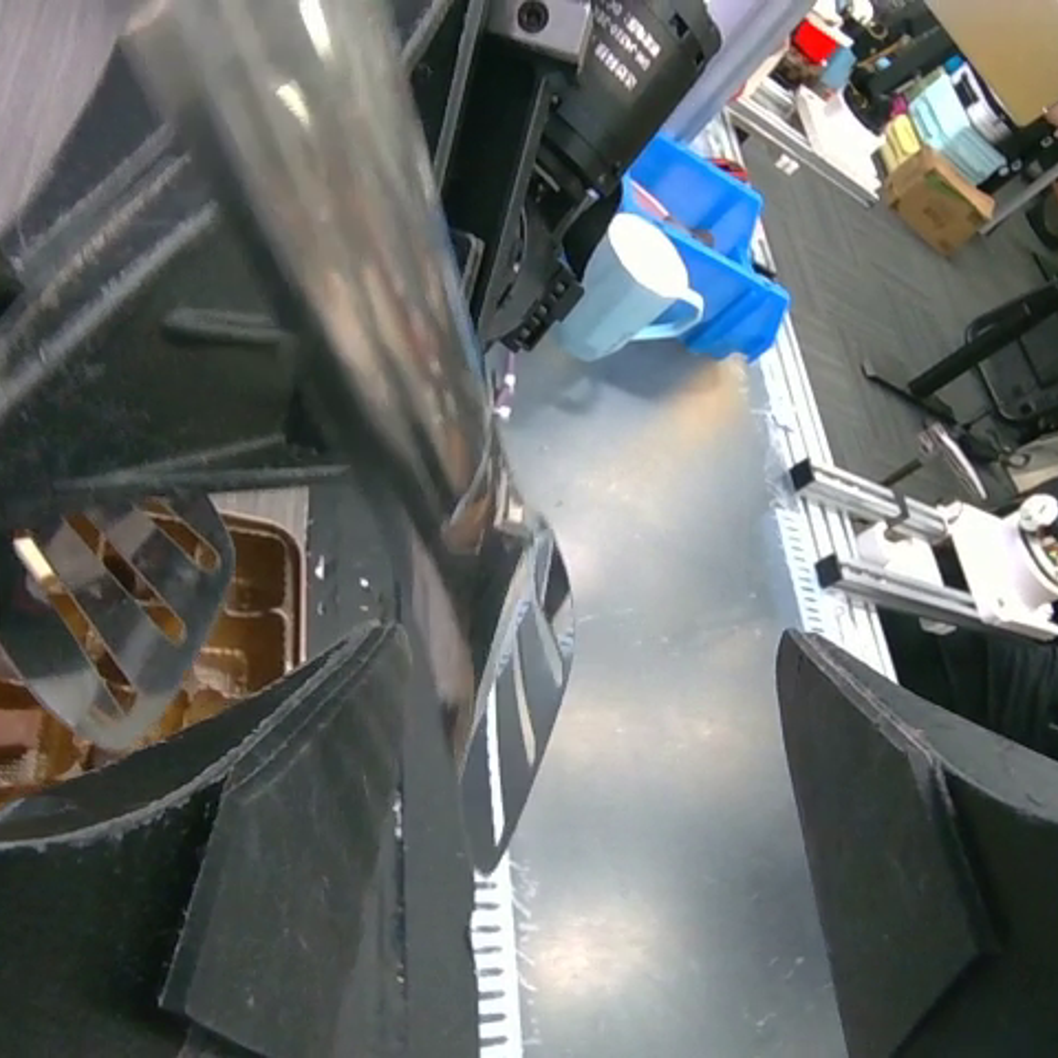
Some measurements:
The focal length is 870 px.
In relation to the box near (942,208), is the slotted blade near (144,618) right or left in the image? left
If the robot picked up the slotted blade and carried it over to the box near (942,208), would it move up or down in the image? up
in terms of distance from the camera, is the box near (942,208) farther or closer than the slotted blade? farther
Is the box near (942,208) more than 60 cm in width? nope
